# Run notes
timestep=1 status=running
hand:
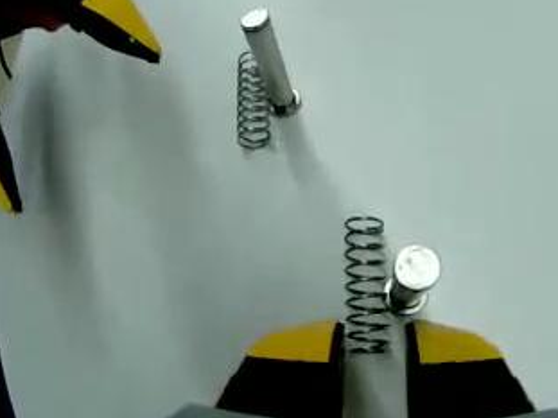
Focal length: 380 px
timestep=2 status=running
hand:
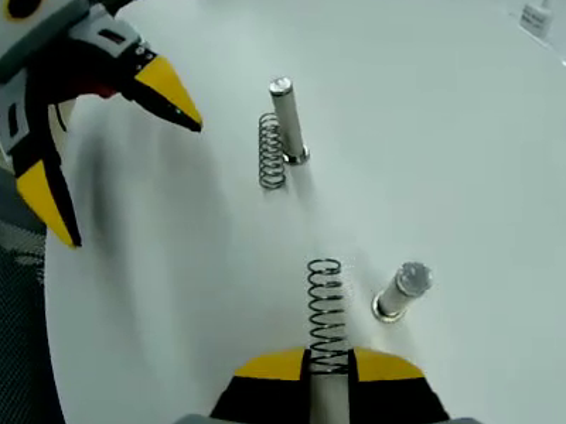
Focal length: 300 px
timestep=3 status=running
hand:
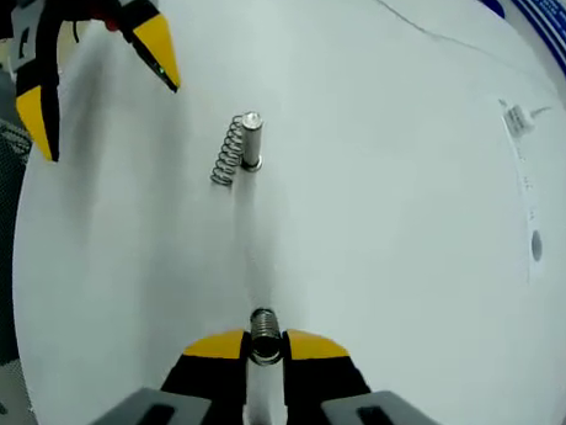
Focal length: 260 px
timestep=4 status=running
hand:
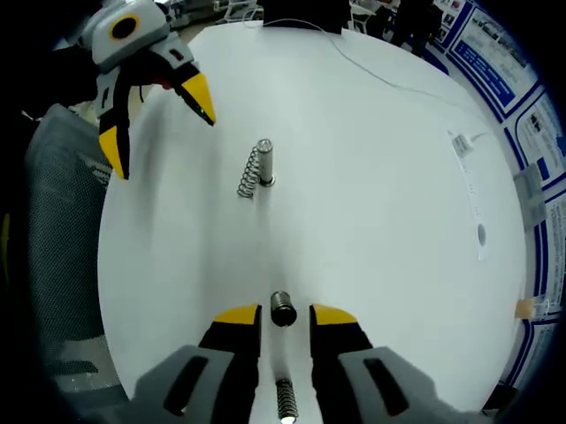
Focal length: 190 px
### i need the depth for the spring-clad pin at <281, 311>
9.6 cm

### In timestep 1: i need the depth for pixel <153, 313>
16.1 cm

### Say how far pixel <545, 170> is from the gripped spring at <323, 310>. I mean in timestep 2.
18.1 cm

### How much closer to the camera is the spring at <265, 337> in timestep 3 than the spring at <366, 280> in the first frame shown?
3.2 cm

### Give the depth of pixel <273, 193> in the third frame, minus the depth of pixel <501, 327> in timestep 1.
5.8 cm

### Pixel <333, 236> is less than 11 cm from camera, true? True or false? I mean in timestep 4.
false

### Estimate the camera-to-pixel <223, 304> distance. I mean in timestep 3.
15.9 cm

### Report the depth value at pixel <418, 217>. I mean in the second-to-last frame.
19.2 cm

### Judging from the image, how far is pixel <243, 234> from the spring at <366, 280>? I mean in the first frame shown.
5.5 cm

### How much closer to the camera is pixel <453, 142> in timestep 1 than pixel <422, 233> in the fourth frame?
2.5 cm

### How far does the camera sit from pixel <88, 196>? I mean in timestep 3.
15.9 cm

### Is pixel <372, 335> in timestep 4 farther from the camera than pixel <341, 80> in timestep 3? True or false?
false

